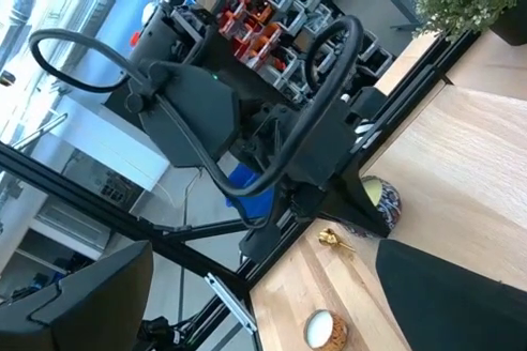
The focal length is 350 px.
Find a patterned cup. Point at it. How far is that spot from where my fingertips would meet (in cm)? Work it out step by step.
Where the fingertips would meet: at (264, 253), depth ≈ 10.9 cm
Patterned cup: at (325, 332), depth ≈ 49.1 cm
Ahead = object depth - fingertip depth = 49.1 - 10.9 = 38.2 cm
Right of the fingertips ≈ 12.3 cm
Down from the fingertips ≈ 17.7 cm
Distance = √(ahead² + right² + down²) = √(38.2² + 12.3² + 17.7²) = 43.9 cm
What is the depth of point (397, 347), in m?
0.424
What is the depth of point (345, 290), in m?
0.544
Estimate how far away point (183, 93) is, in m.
0.224
